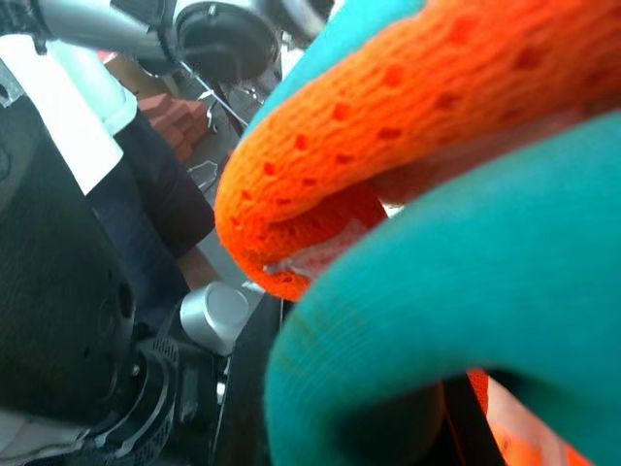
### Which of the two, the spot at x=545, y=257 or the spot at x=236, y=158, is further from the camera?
the spot at x=236, y=158

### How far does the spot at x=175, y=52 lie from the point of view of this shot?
10.7 inches

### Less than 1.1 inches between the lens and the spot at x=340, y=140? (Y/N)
N

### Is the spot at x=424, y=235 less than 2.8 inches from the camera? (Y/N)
Y

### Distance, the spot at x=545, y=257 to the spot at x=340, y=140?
1.1 inches

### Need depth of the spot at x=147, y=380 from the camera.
11.9 inches

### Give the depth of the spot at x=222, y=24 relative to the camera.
9.6 inches

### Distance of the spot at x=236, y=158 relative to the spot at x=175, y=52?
10.0 inches

